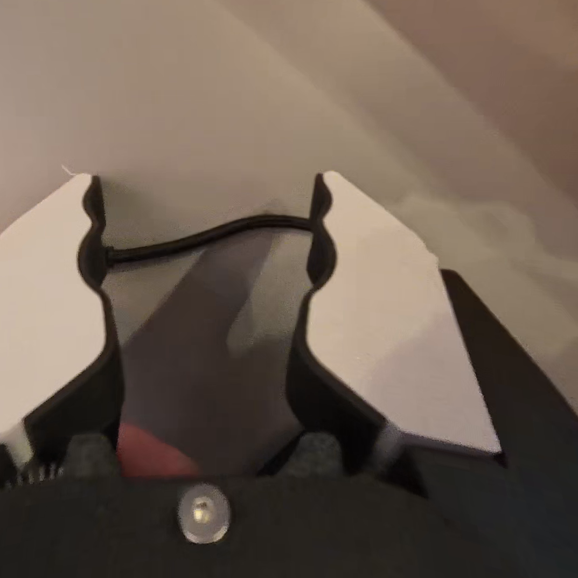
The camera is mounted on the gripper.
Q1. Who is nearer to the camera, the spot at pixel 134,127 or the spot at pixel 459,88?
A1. the spot at pixel 134,127

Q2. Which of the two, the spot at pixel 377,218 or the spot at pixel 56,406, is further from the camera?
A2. the spot at pixel 377,218

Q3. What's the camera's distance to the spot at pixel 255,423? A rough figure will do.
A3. about 17 centimetres

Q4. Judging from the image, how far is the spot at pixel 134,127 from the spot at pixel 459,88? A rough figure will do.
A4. about 12 centimetres

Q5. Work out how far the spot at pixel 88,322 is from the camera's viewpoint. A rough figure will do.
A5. about 7 centimetres

